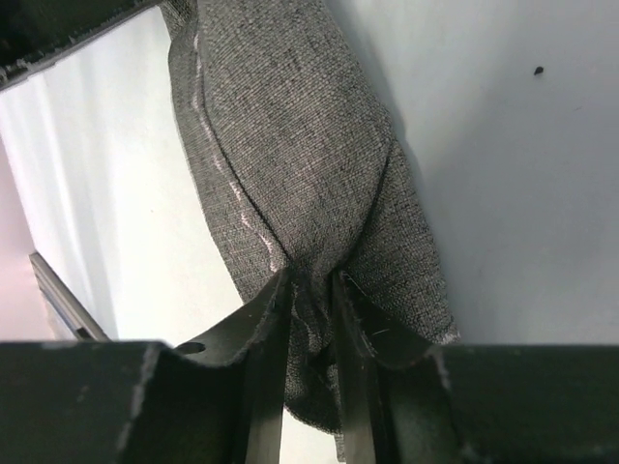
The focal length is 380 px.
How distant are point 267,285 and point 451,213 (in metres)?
0.076

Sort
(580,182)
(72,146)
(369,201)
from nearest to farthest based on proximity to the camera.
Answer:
(580,182) < (369,201) < (72,146)

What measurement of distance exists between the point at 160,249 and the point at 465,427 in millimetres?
308

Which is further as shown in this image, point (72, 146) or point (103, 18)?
point (72, 146)

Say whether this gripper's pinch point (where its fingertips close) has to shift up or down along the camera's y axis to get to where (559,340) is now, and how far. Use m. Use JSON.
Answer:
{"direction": "down", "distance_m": 0.024}

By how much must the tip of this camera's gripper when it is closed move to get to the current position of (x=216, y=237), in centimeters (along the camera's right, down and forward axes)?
(-4.3, -1.3, 0.9)

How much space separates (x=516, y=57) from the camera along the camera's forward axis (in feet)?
0.381

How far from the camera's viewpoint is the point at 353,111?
137mm

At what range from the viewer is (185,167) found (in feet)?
0.793

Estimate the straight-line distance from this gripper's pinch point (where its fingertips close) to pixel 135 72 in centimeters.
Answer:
19.9

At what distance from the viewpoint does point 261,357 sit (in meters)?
0.080

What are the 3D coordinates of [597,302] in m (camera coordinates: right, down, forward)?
(0.090, 0.024, 0.122)

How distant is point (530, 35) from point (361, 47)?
6.0 centimetres

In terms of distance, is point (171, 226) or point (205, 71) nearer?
point (205, 71)

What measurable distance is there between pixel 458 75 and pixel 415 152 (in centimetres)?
3.1

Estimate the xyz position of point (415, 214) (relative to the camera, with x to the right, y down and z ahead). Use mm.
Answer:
(36, -5, 143)

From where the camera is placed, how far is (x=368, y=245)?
0.481ft

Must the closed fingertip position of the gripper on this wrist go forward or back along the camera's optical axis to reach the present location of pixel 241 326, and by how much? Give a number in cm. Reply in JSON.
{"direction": "back", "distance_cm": 6.1}

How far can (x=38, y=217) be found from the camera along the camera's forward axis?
553 millimetres

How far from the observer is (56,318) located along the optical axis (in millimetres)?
661

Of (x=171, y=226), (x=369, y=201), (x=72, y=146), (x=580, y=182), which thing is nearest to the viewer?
(x=580, y=182)

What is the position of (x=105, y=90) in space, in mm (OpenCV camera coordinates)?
(-166, -105, 283)

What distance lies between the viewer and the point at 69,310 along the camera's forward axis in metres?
0.578

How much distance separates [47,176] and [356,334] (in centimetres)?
51.2

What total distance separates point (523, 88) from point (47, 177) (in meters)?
0.524

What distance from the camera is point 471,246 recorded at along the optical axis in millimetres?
144

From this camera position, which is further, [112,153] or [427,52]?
[112,153]
